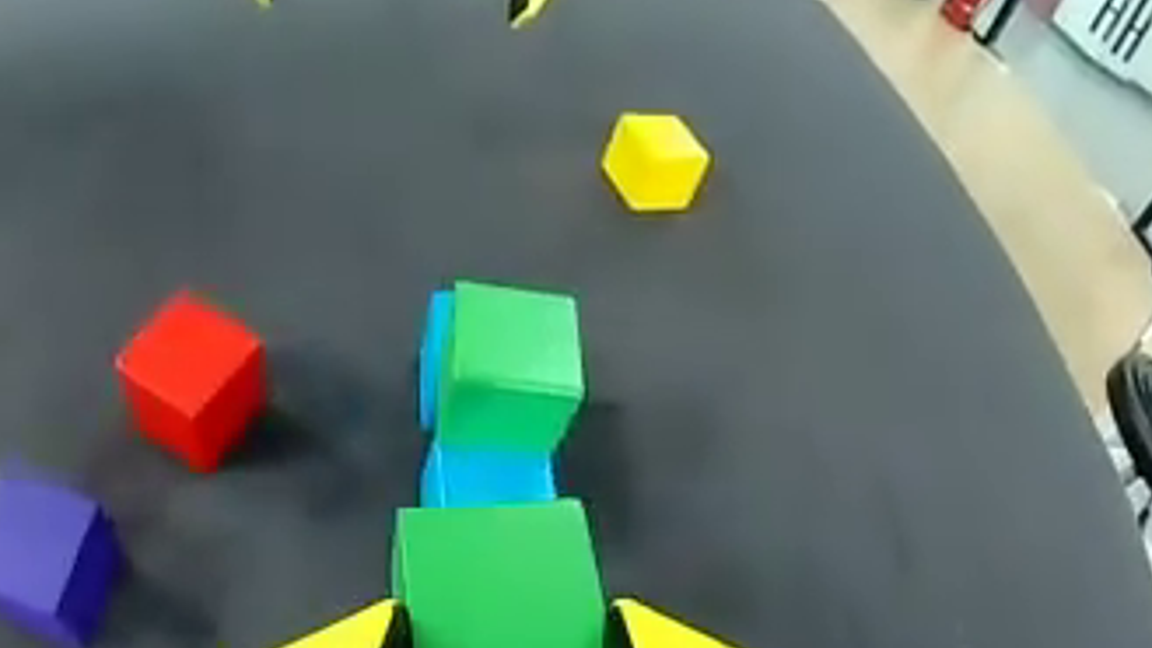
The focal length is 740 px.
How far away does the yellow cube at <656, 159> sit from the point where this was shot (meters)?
0.292 m.
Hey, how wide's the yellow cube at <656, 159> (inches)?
1.8 in.
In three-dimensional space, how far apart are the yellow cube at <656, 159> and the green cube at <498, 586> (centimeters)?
22.4 cm.
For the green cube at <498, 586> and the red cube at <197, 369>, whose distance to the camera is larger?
The red cube.
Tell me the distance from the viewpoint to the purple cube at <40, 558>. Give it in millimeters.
134 mm.
